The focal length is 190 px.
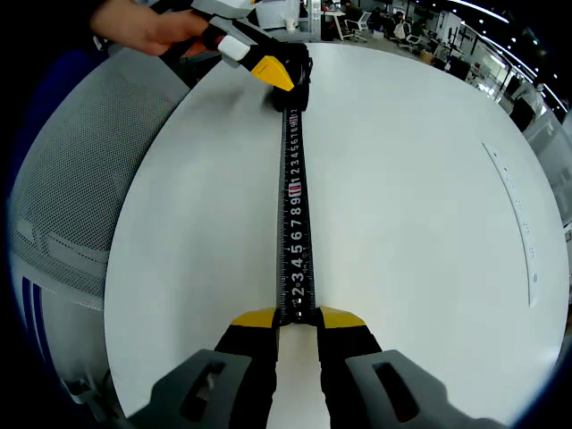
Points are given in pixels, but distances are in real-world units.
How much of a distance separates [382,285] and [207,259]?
14.4cm

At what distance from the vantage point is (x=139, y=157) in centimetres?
23.0

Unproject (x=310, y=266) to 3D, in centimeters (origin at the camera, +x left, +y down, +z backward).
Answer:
(-1.1, 3.1, -12.2)

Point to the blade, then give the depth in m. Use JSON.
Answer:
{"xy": [295, 214], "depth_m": 0.139}

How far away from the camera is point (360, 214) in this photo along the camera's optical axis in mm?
155

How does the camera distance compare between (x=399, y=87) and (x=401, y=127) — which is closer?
(x=401, y=127)

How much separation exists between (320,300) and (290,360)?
0.052 m

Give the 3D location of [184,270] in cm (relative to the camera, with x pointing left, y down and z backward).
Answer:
(9.6, 4.5, -14.3)

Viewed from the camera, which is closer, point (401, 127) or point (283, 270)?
point (283, 270)

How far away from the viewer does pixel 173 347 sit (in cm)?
11.5

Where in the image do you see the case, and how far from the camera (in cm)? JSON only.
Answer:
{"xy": [293, 98], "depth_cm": 19.4}

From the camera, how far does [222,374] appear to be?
4.5 cm

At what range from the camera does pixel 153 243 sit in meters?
0.155

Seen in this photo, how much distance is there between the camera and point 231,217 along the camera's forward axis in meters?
0.161

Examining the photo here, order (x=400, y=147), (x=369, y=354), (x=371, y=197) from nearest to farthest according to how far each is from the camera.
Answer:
(x=369, y=354)
(x=371, y=197)
(x=400, y=147)

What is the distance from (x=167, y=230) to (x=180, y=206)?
0.027 metres

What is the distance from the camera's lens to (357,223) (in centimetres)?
15.2

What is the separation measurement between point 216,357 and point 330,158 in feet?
0.599

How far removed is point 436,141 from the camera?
19.1 centimetres
